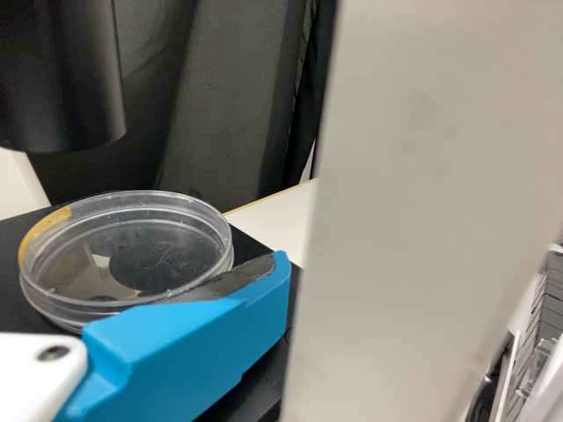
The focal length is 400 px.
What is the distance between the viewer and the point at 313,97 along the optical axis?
89.0cm

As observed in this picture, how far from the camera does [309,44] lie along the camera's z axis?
33.38 inches
